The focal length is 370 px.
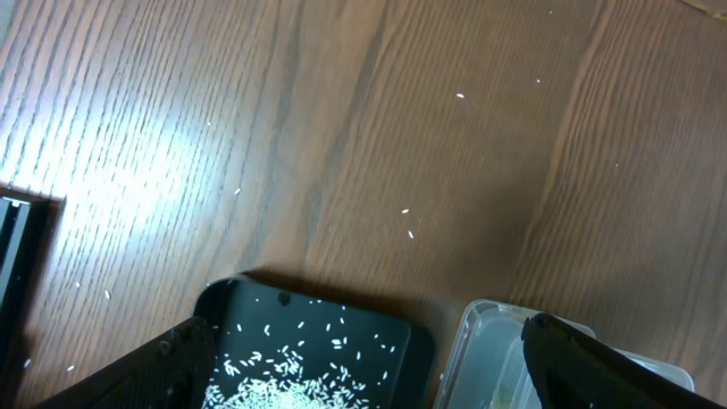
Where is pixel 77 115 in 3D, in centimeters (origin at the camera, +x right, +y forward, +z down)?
(-22.1, 28.0, -6.9)

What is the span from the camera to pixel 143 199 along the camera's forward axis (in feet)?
0.96

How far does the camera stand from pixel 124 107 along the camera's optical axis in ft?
0.94

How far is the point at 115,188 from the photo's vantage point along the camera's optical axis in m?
0.29

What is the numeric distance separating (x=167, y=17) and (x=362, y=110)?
6.69 inches

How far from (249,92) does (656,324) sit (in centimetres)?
45.9

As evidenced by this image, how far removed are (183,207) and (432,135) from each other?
218 millimetres

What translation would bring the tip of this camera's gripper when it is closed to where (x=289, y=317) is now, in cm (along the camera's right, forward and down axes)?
(-6.4, 21.7, 6.1)

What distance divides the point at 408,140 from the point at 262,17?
157 mm

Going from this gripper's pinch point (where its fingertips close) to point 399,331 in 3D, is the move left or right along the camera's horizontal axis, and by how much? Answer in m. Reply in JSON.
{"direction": "right", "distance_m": 0.030}

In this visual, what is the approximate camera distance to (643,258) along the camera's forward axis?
0.37 m

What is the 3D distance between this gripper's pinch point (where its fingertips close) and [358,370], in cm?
25.6

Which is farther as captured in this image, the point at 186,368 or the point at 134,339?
the point at 134,339

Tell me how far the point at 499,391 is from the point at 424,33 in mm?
327

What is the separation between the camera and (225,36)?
29.5cm

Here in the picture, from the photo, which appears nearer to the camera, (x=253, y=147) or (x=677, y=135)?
(x=253, y=147)

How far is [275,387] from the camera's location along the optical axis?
0.31 meters

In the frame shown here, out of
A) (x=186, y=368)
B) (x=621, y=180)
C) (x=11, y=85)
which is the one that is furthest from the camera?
(x=621, y=180)

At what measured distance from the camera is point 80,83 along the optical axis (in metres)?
0.28

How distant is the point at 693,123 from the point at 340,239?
1.249ft

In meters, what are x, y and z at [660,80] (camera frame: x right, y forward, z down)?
(0.295, 0.366, -0.126)

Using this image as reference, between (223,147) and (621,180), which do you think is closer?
(223,147)

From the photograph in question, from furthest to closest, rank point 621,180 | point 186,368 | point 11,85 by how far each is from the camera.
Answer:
point 621,180 → point 11,85 → point 186,368

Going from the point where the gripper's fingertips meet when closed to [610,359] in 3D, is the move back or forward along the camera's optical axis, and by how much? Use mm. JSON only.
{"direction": "back", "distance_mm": 28}

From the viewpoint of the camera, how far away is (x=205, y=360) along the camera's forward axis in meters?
0.09

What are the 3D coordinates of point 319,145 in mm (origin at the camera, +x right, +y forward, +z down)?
(-39, 313, -51)

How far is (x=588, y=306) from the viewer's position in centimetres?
36.5
